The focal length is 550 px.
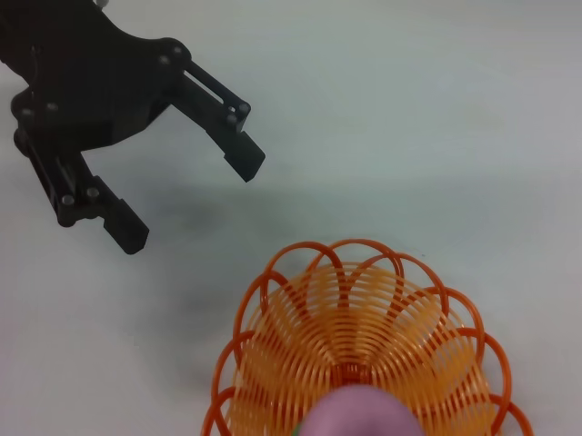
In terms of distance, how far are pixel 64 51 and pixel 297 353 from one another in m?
0.16

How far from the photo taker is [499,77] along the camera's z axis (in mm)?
445

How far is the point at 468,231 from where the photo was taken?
338 millimetres

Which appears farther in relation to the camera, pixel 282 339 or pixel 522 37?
pixel 522 37

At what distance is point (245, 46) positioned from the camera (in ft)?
1.50

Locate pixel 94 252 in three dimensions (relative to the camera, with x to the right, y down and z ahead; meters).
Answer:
(-0.115, 0.019, 0.315)

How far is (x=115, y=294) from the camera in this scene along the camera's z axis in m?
0.30

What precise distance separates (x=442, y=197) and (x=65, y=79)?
0.24 meters

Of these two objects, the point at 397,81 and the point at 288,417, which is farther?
the point at 397,81

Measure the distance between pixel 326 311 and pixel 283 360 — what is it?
33mm

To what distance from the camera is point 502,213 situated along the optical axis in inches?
13.74

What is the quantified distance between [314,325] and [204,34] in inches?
11.77

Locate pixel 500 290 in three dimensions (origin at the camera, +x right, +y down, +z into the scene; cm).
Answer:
(11.4, 4.0, 31.0)

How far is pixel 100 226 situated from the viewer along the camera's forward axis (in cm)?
32.8

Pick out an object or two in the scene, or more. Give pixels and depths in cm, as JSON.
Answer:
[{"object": "basket", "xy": [355, 337], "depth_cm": 27.3}]

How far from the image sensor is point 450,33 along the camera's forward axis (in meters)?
0.49

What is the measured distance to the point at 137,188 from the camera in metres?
0.35

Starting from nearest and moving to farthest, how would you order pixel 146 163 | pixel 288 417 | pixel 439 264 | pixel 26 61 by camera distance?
1. pixel 26 61
2. pixel 288 417
3. pixel 439 264
4. pixel 146 163
